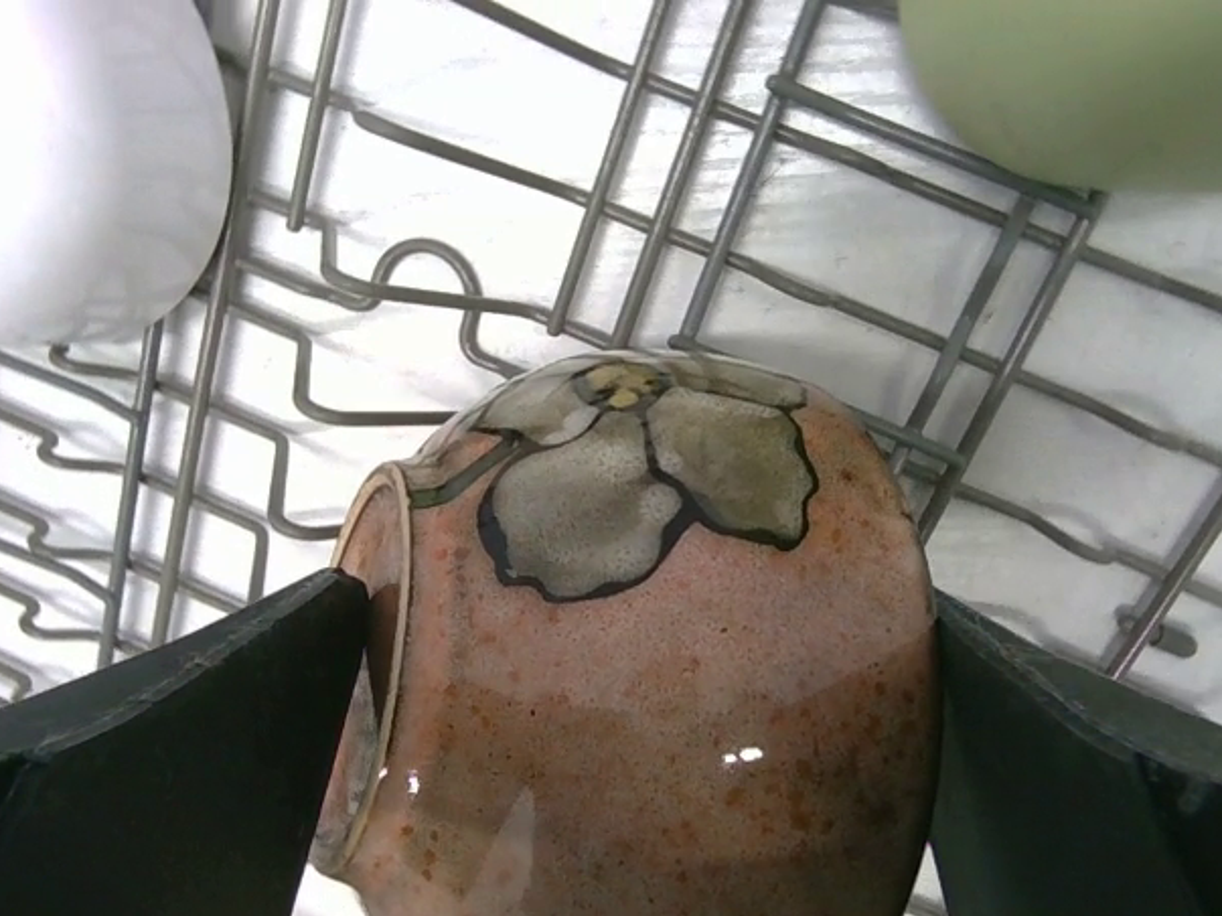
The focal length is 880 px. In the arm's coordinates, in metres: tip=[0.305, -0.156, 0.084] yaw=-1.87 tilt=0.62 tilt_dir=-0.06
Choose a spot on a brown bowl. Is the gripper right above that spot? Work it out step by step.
Brown bowl: at (637, 771)
Spot straight below the gripper: (623, 597)
Error right in the image ≈ 0.012 m
Error up in the image ≈ 0.002 m
Image right, in the arm's axes = (cos(yaw), sin(yaw)) = (cos(-1.87), sin(-1.87)) = (-0.295, -0.956)
Image up, in the arm's axes = (-sin(yaw), cos(yaw)) = (0.956, -0.295)
Move = error right · image right + error up · image up = 0.012 · (-0.295, -0.956) + 0.002 · (0.956, -0.295) = (-0.002, -0.012) m
Target = tip + move = (0.305, -0.156) + (-0.002, -0.012) = (0.303, -0.168) m
Distance to move = √((-0.002)² + (-0.012)²) = 0.012 m
Lined up (within 0.02 m)? 0.012 < 0.02, so yes
